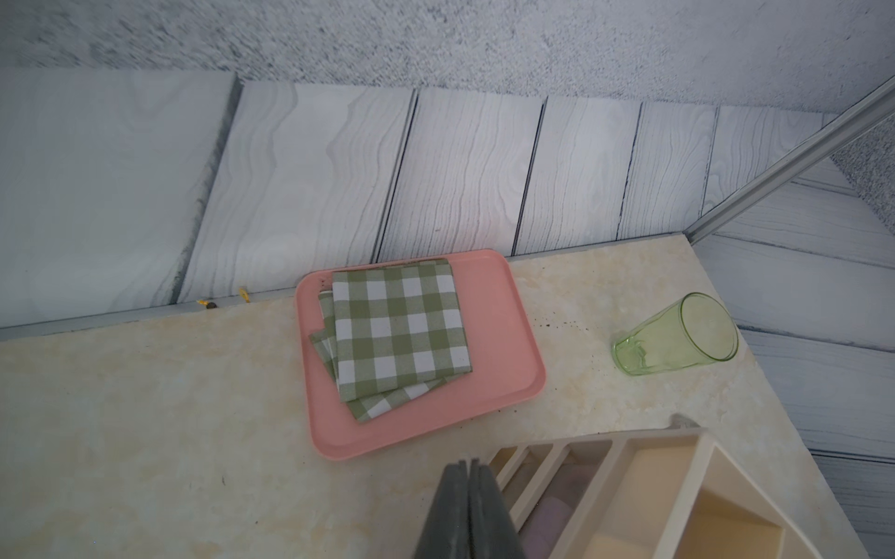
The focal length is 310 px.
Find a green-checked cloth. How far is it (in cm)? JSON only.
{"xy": [396, 307], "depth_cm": 40.5}
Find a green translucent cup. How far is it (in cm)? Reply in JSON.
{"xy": [688, 336], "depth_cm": 36.4}
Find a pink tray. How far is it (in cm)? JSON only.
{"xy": [508, 375], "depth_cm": 42.5}
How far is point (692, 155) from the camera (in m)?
0.446
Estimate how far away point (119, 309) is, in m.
0.351
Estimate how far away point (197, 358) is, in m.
0.347
